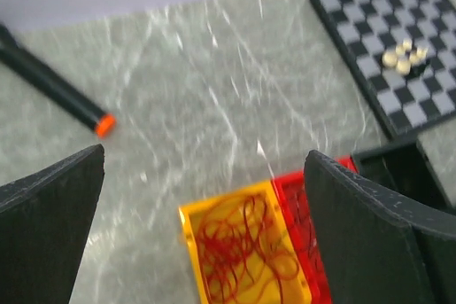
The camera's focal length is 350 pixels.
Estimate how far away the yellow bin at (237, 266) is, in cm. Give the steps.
Actual size ≈ 11.8 cm
Endpoints: (196, 279), (293, 250)
Apparent size = √((293 - 196)² + (279 - 250)²) = 101 px
Distance from the camera = focal length × actual size / apparent size = 350 × 11.8 / 101 = 40.9 cm
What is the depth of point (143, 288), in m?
0.43
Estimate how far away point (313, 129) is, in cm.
56.0
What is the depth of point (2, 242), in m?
0.08
